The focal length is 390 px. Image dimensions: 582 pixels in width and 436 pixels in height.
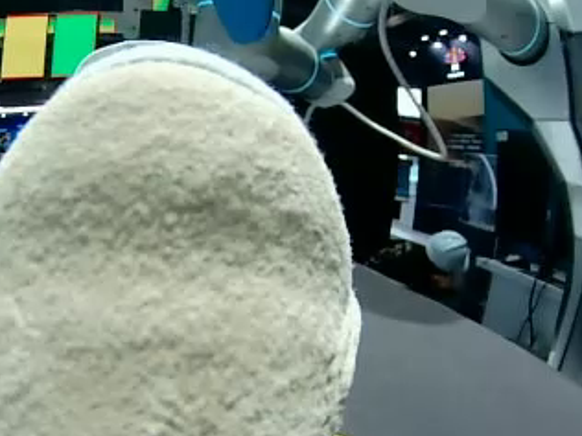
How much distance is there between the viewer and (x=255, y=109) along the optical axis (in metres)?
0.062

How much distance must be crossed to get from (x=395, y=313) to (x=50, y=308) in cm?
36.0

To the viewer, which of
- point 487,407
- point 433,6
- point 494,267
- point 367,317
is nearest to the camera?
point 487,407

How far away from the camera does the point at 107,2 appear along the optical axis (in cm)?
456.8

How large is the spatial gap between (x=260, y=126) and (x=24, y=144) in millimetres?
37

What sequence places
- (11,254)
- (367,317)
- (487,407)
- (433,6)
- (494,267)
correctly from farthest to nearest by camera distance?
(494,267), (433,6), (367,317), (487,407), (11,254)

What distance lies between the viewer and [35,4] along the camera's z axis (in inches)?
158.50

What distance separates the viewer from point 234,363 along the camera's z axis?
0.165 ft

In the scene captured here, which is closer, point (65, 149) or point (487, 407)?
point (65, 149)

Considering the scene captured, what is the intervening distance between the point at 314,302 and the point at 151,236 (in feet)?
0.087

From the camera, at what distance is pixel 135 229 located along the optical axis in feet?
0.164

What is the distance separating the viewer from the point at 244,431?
0.048 metres

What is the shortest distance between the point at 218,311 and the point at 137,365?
0.043 feet

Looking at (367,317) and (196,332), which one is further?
(367,317)

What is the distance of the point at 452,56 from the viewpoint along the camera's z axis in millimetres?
4138

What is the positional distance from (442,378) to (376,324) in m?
0.095

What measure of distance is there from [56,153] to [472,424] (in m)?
0.229

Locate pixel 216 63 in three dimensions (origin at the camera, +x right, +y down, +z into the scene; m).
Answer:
(-0.012, -0.028, 0.066)

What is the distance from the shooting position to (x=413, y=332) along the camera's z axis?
1.052 ft

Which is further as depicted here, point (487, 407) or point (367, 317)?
point (367, 317)

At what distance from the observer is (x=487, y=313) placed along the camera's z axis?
1134 millimetres

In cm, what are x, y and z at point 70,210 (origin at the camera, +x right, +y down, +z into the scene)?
(-3.0, -0.2, 4.7)

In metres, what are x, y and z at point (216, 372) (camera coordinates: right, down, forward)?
(-0.009, 0.021, 0.049)
